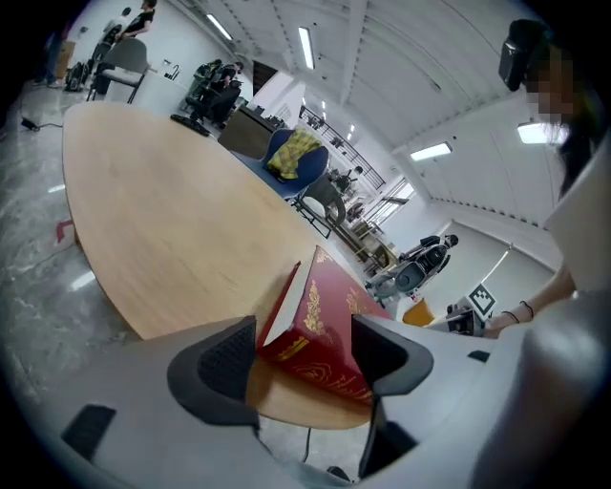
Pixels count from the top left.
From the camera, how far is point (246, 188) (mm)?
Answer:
Around 317 mm.
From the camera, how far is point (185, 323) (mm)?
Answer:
Around 73 mm.
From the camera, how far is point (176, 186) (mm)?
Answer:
Around 145 mm.
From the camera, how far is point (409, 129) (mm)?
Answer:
Around 2025 mm.
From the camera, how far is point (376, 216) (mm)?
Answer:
Around 4129 mm.
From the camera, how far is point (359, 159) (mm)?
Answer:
Around 3811 mm.
